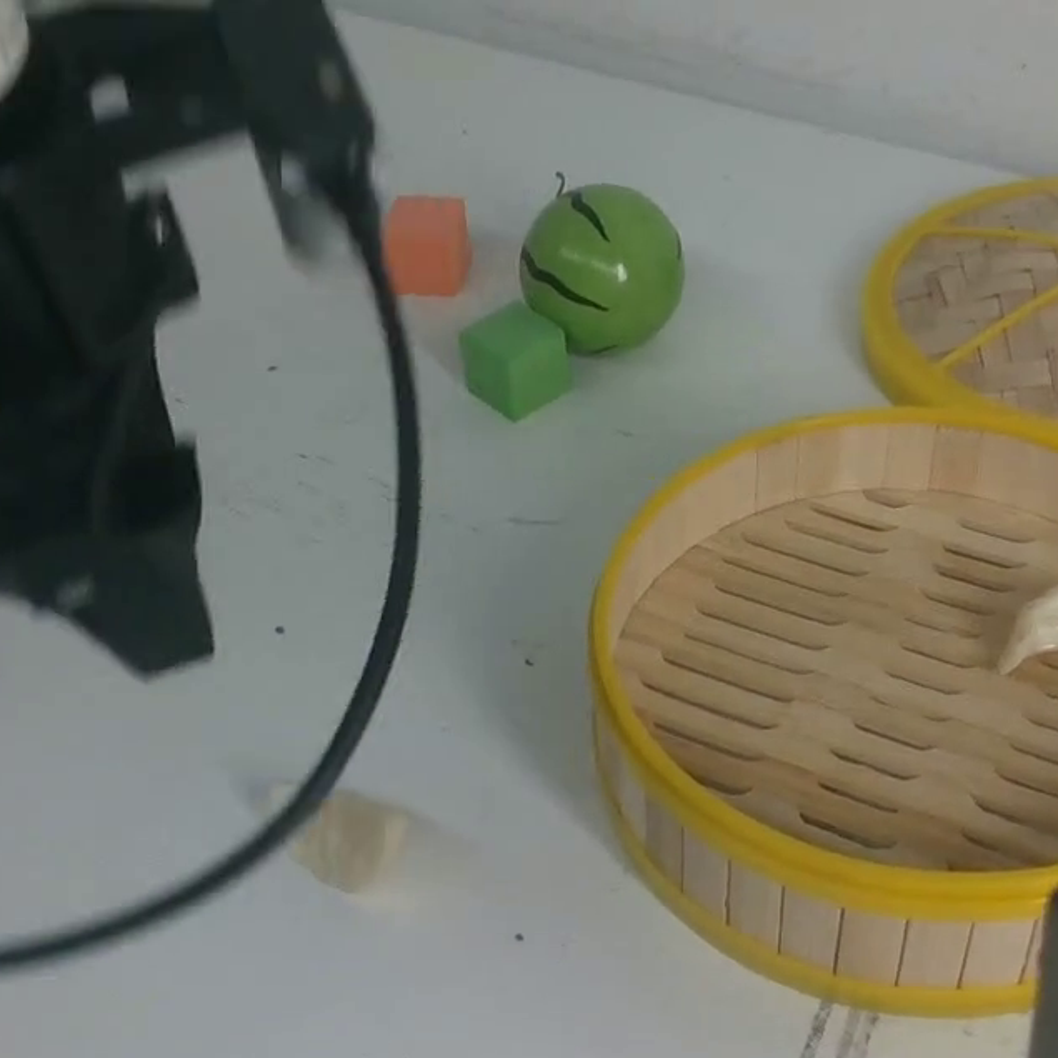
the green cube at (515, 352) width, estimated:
5.1 centimetres.
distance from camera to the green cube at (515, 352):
66.6 centimetres.
